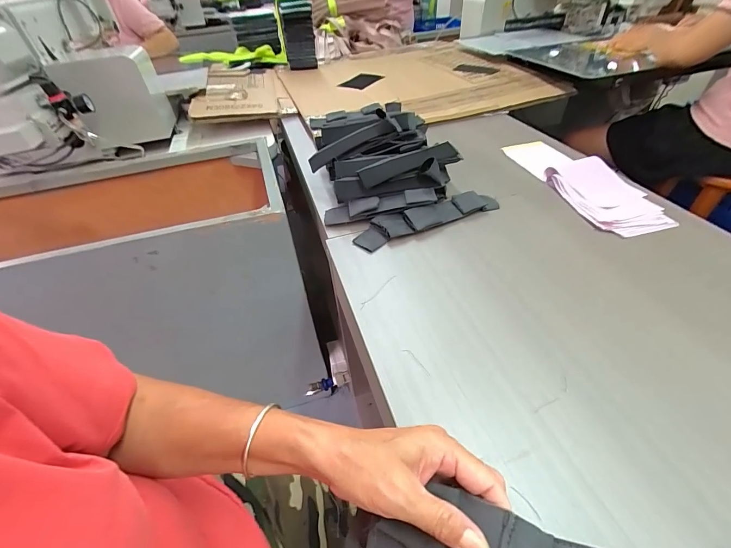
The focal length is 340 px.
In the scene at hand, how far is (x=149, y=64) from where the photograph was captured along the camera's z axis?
1.126 m

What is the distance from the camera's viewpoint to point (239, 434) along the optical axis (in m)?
0.257

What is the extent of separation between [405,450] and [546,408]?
20.9 centimetres

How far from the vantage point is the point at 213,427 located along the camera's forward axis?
263 millimetres

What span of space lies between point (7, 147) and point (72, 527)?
0.918m

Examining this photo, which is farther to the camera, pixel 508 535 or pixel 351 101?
pixel 351 101

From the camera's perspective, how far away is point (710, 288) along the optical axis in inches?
17.94

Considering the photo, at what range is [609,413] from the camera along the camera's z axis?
0.344m

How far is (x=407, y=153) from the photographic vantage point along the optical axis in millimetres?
629

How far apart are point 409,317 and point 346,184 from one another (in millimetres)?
294

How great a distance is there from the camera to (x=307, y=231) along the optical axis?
5.564ft

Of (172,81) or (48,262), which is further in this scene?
(172,81)

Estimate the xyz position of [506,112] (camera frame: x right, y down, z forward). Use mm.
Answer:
(392, -449, 948)

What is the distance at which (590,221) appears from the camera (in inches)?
21.87

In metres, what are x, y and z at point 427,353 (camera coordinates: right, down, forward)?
(0.074, 0.096, 0.408)

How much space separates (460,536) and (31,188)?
1146 millimetres

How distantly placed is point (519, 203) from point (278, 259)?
0.486m

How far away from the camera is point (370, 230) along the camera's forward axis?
0.587 m

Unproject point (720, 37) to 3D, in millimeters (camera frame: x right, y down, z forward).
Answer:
(801, -534, 766)

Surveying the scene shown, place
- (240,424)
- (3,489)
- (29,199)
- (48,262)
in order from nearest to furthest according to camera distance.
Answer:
(3,489), (240,424), (48,262), (29,199)

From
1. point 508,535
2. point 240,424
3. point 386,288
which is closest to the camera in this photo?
point 508,535

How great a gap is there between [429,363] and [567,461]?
15.6cm
